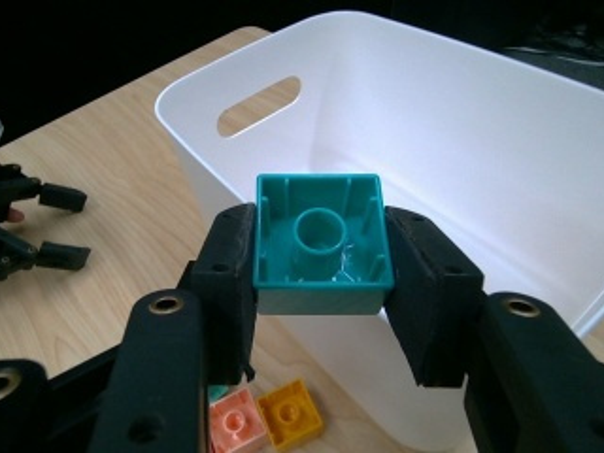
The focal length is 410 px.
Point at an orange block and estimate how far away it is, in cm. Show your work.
Pixel: (293, 412)
Edges: (268, 426), (315, 403)
Span in pixels = sqrt((315 - 268)^2 + (426 - 403)^2) = 52 px
Physical span: about 3.2 cm
Distance = focal length * physical span / span in pixels = 410 * 3.2 / 52 = 25.2 cm
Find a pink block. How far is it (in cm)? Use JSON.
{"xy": [238, 421], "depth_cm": 25.0}
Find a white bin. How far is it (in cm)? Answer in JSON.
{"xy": [491, 121], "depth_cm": 27.0}
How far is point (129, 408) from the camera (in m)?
0.05
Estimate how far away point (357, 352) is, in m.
0.20
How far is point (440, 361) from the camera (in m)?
0.08
